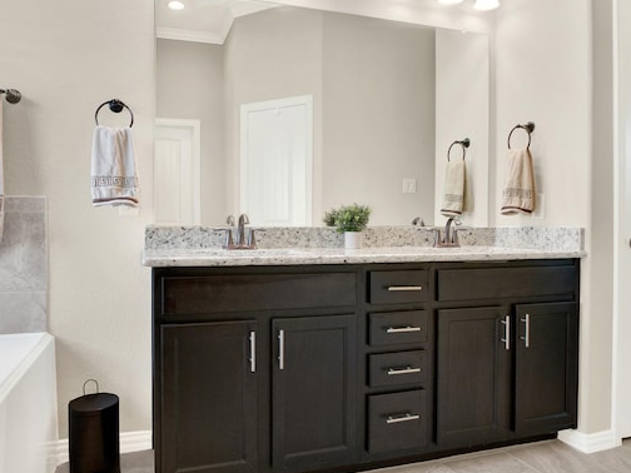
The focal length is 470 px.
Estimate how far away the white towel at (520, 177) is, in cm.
248.2
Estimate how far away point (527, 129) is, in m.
2.551
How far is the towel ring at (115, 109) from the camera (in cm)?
213.5
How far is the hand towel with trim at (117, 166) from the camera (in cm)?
203.1
